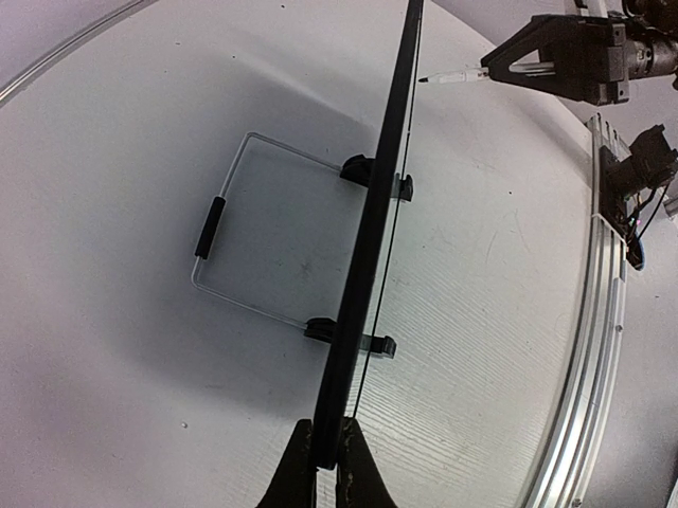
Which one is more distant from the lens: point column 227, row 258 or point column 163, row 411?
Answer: point column 227, row 258
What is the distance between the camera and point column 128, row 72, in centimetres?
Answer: 32.3
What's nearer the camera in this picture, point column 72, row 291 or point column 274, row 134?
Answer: point column 72, row 291
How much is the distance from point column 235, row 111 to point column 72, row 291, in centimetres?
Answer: 23.0
